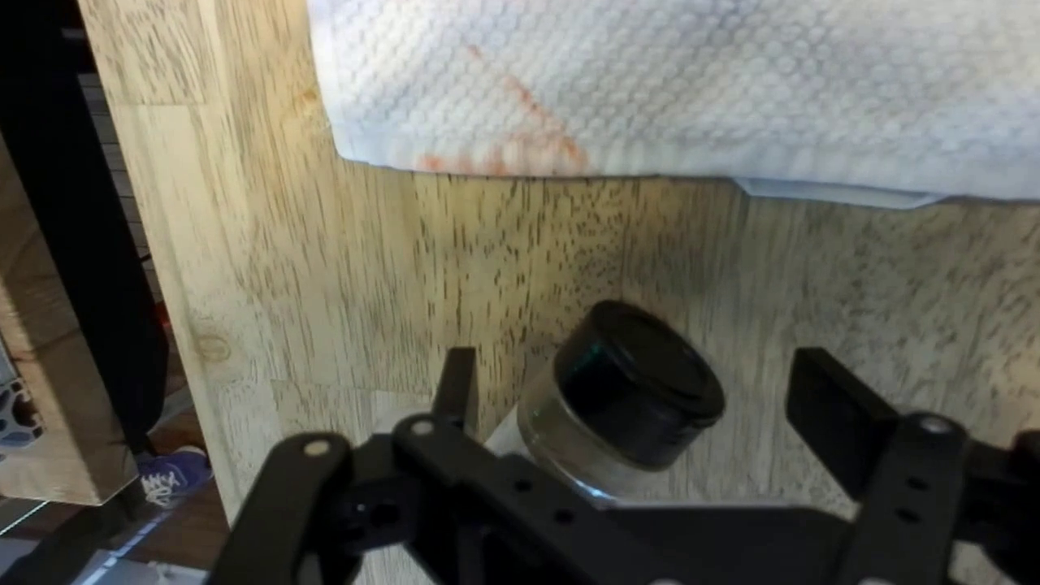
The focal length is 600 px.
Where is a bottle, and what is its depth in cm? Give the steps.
Pixel: (622, 399)
Edges: (550, 362), (669, 465)
Apparent size = √((669 - 550)² + (465 - 362)²) = 157 px
Actual size ≈ 4.1 cm
Distance from the camera = focal length · actual size / apparent size = 600 · 4.1 / 157 = 15.7 cm
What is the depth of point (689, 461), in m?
0.20
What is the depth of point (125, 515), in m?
1.57
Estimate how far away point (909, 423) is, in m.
0.12
